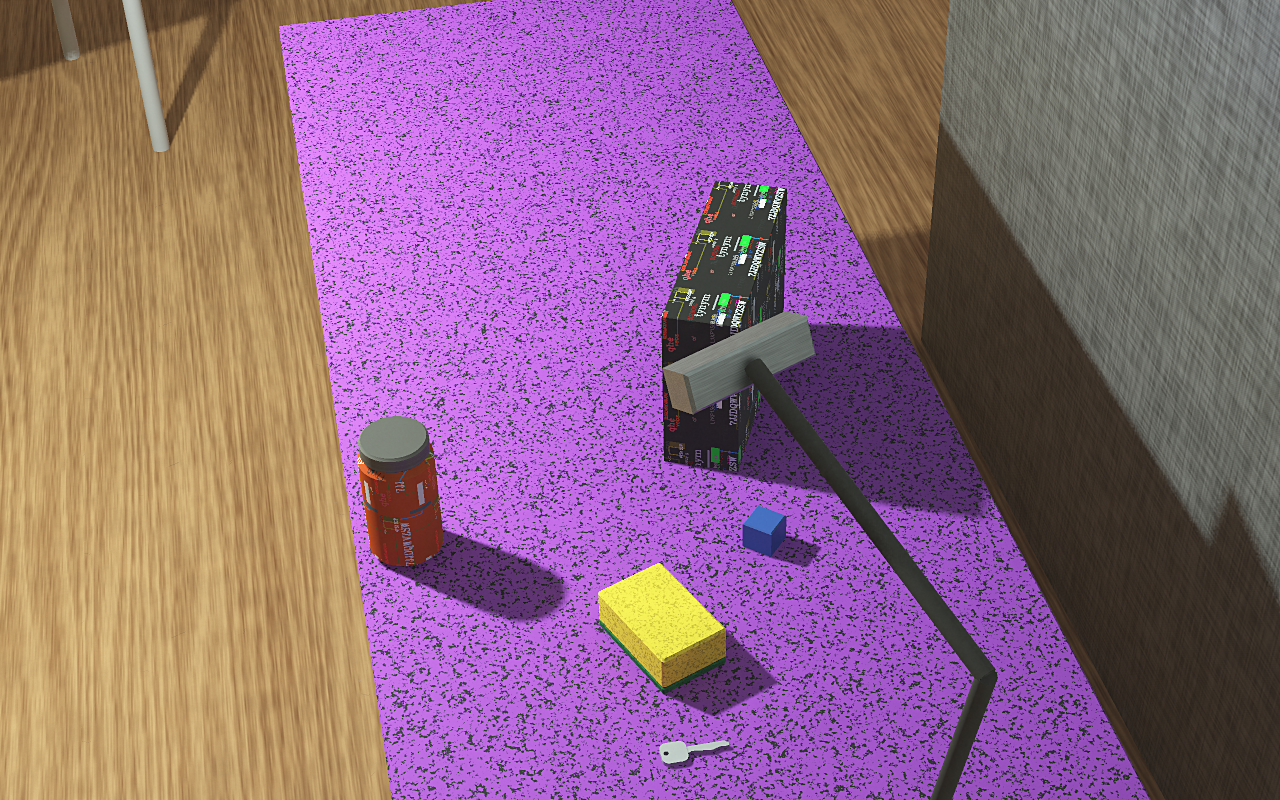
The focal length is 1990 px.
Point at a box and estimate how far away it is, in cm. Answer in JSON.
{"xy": [721, 306], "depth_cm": 162.4}
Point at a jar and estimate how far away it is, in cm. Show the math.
Pixel: (400, 491)
Opposite edges: (390, 416), (409, 565)
Size in pixels = sqrt((409 - 390)^2 + (565 - 416)^2) = 150 px
True size: about 12.4 cm
Distance = focal length * true size / size in pixels = 1990 * 12.4 / 150 = 164.5 cm
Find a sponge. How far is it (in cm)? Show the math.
Pixel: (662, 627)
Opposite edges: (620, 581), (704, 672)
Size in pixels = sqrt((704 - 620)^2 + (672 - 581)^2) = 124 px
True size: about 9.7 cm
Distance = focal length * true size / size in pixels = 1990 * 9.7 / 124 = 155.7 cm
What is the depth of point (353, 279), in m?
1.93
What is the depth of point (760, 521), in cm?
161.4
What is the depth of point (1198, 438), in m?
1.98
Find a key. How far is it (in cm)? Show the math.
Pixel: (682, 752)
Opposite edges: (661, 755), (728, 744)
Size in pixels = sqrt((728 - 661)^2 + (755 - 744)^2) = 68 px
True size: about 5.0 cm
Distance = focal length * true size / size in pixels = 1990 * 5.0 / 68 = 146.3 cm
